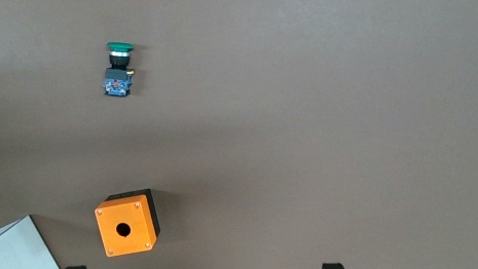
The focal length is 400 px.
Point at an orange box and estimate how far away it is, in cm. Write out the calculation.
Pixel: (127, 222)
Edge pixels: (120, 194), (134, 252)
Span in the image = √((134 − 120)² + (252 − 194)²) = 60 px
True span ≈ 9.0 cm
Distance from the camera = focal length × true span / span in the image = 400 × 9.0 / 60 = 60.0 cm
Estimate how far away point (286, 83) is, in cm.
60.7
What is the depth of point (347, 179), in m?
0.63
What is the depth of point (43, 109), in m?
0.63
